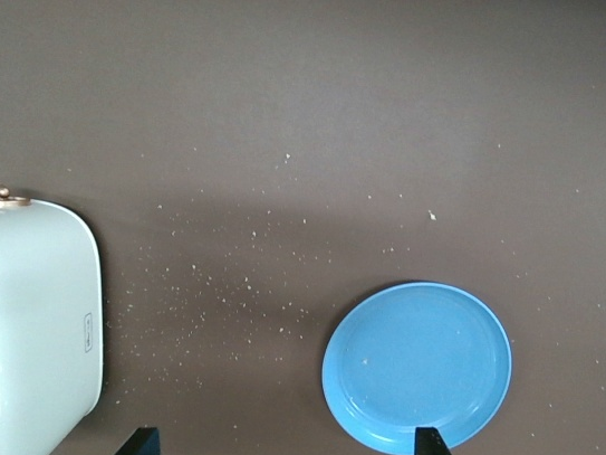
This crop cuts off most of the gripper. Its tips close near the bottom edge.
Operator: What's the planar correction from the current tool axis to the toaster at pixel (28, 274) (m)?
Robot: 0.200 m left; 0.048 m up.
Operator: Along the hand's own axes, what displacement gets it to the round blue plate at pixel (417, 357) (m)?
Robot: 0.119 m right; 0.054 m down; 0.296 m forward.
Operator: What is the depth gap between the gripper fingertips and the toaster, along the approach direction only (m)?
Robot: ~0.153 m.
